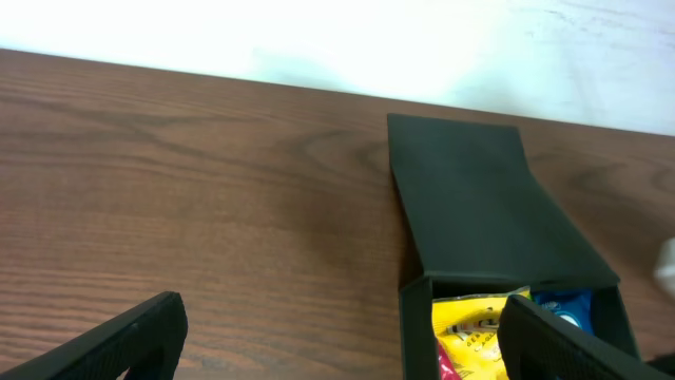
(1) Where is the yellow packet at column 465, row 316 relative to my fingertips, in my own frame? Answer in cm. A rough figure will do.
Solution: 11 to the right; 16 down; 15 forward
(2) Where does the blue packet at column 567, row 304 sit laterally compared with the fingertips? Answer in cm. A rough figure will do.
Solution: 23 to the right
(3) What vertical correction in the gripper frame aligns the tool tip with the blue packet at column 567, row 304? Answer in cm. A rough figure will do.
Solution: 19 down
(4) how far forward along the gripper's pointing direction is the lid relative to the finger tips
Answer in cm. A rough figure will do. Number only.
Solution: 24
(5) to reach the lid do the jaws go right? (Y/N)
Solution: Y
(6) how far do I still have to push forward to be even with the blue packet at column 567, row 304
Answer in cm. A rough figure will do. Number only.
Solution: 19
